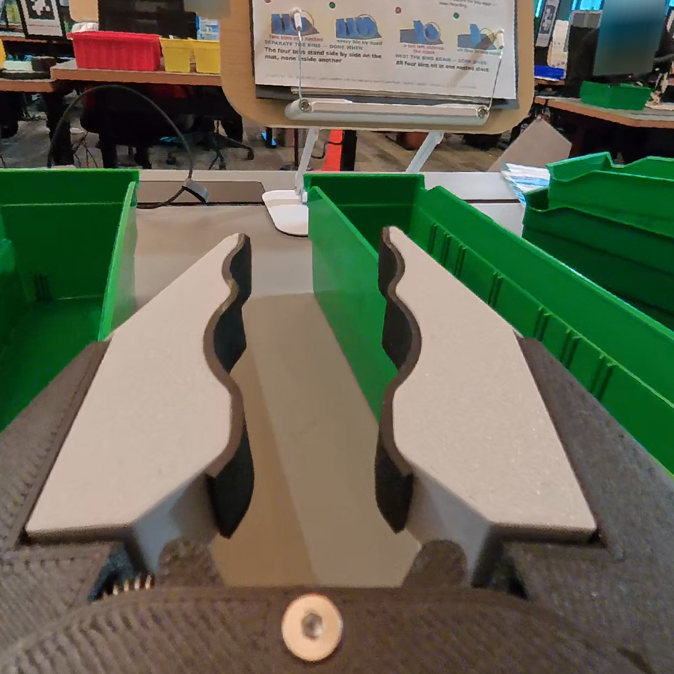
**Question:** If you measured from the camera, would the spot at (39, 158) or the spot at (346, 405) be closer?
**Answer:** spot at (346, 405)

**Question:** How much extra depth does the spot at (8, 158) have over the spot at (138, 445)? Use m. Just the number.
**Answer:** 2.470

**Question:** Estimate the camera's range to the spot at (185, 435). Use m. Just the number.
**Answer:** 0.076

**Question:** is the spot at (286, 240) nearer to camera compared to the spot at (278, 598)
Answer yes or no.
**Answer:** no

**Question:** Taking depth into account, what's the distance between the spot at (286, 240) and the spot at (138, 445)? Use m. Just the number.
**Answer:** 0.475

